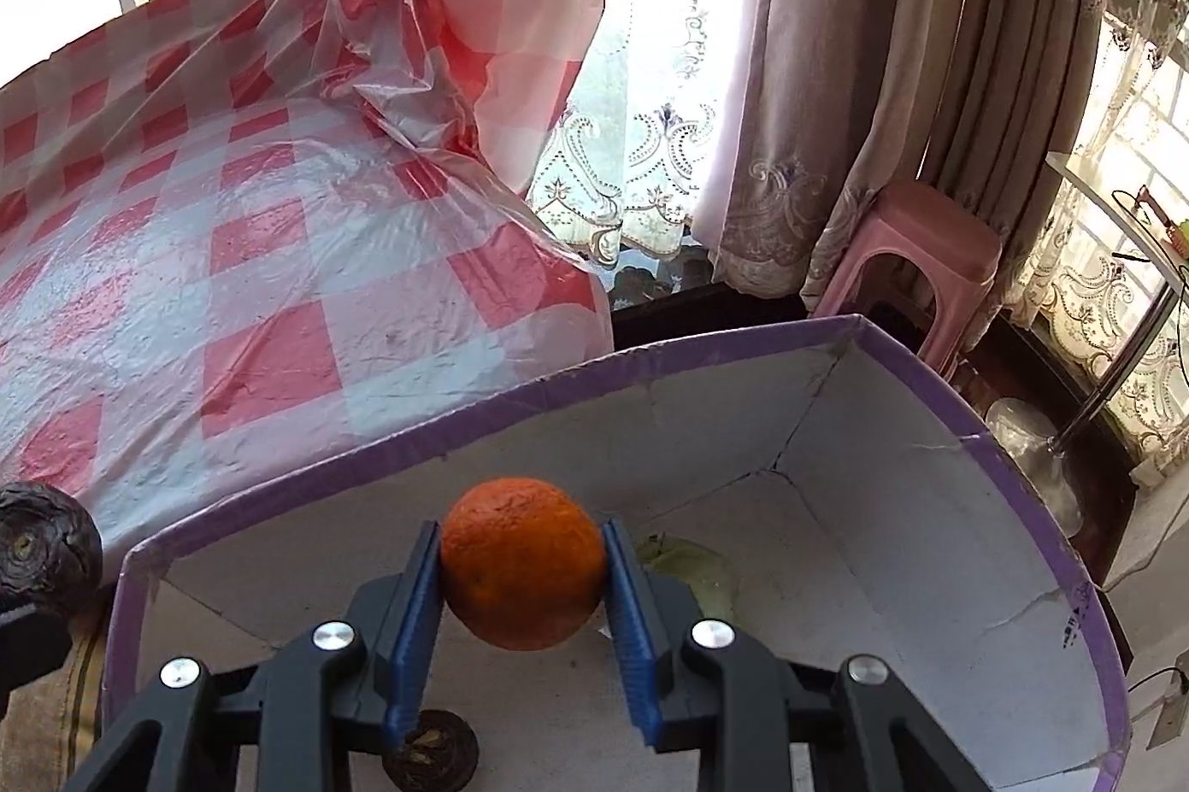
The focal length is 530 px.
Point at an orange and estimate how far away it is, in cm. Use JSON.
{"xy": [526, 568], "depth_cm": 9.8}
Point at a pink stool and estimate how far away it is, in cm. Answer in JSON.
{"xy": [910, 221], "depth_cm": 71.6}
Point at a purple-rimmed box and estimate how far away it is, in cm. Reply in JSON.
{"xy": [868, 518], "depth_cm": 21.9}
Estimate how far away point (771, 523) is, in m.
0.26
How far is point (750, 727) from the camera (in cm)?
5.6
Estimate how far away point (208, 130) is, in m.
0.39
